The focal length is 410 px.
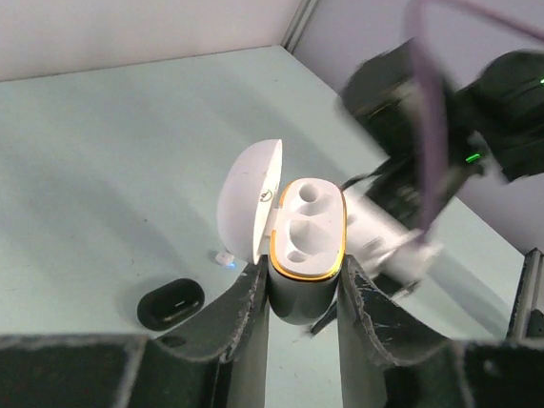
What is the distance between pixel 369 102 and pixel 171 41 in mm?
545

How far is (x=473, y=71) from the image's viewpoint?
784mm

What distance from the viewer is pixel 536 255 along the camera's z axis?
0.815 meters

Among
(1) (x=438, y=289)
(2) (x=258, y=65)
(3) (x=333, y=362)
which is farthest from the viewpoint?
(2) (x=258, y=65)

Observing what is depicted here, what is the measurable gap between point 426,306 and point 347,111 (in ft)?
1.352

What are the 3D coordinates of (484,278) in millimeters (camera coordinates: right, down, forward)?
(374, 131, 684)

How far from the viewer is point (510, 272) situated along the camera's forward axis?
73.3cm

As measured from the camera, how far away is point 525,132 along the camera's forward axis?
252mm

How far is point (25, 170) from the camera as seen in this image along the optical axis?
454 millimetres

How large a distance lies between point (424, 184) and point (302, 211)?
186mm

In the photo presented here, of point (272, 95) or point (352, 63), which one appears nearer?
point (272, 95)

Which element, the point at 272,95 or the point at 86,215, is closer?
the point at 86,215

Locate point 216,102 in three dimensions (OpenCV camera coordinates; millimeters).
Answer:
(-89, -167, 690)

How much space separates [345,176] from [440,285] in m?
0.239

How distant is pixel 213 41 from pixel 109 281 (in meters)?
0.550

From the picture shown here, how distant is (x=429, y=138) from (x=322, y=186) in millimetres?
165

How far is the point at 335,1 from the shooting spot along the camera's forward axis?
904 millimetres

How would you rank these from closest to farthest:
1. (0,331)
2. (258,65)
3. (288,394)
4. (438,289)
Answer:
(0,331)
(288,394)
(438,289)
(258,65)

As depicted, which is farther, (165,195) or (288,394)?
(165,195)

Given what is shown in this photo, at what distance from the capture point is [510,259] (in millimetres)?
765

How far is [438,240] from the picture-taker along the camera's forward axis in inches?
27.65

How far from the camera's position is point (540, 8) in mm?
681

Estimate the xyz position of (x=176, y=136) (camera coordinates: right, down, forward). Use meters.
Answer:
(-0.131, -0.094, 0.591)
